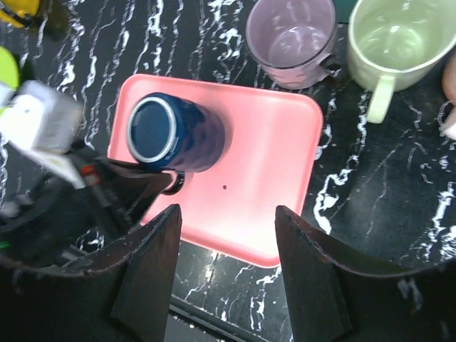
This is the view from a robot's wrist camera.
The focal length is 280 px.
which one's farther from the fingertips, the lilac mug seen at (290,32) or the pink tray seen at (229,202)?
the lilac mug
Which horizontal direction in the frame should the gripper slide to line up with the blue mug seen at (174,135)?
left
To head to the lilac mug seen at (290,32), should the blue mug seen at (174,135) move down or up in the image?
up
